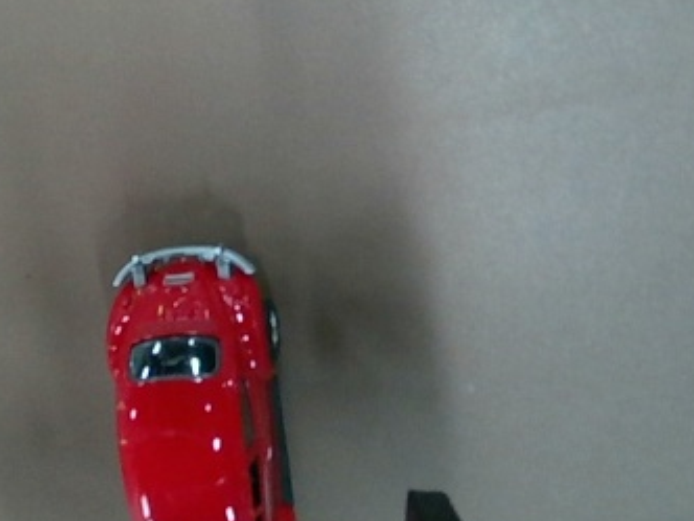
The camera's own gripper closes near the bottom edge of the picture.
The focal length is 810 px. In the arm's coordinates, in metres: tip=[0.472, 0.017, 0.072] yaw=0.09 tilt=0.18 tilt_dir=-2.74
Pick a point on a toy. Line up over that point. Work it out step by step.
Toy: pixel (193, 327)
Spot straight below the gripper: (212, 425)
Error right in the image: about -0.006 m
Error up in the image: about 0.024 m
Image right, in the arm's axes = (cos(yaw), sin(yaw)) = (cos(0.09), sin(0.09)) = (0.996, 0.090)
Image up, in the arm's axes = (-sin(yaw), cos(yaw)) = (-0.090, 0.996)
Move = error right * image right + error up * image up = -0.006 * (0.996, 0.090) + 0.024 * (-0.090, 0.996) = (-0.008, 0.023) m
Goal = tip + move = (0.472, 0.017) + (-0.008, 0.023) = (0.464, 0.040) m
Length of the move = sqrt((-0.008)^2 + 0.023^2) = 0.024 m
Lined up to begin with (within 0.02 m)? 0.024 >= 0.02, so no
